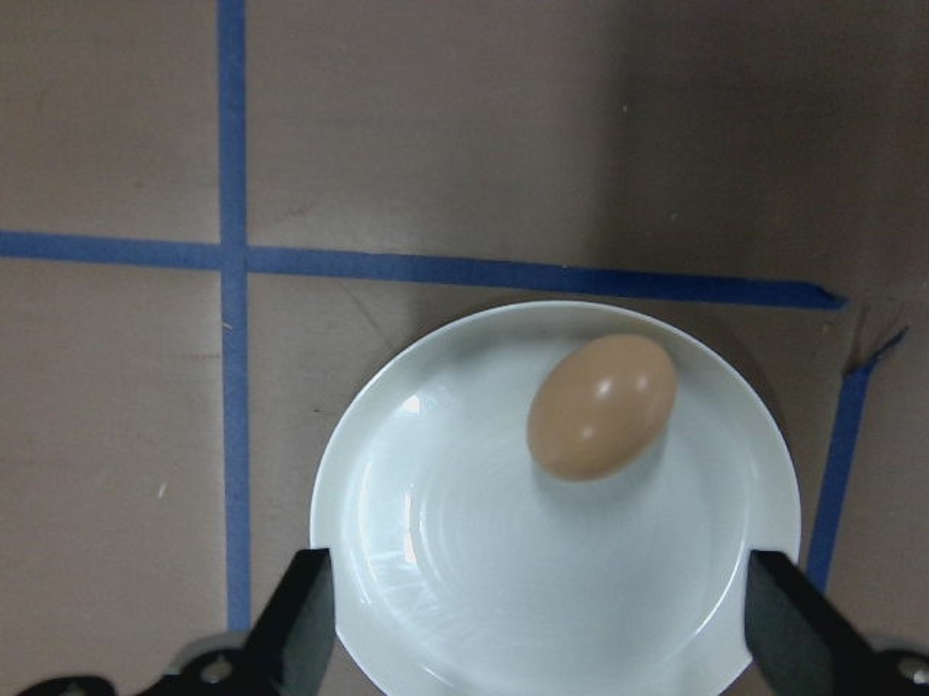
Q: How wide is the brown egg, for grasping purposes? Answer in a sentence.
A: The real width of the brown egg is roughly 0.060 m.
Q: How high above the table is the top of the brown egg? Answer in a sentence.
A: The top of the brown egg is 0.031 m above the table.
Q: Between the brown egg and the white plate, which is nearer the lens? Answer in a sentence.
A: For the white plate versus the brown egg, closer to the camera is the brown egg.
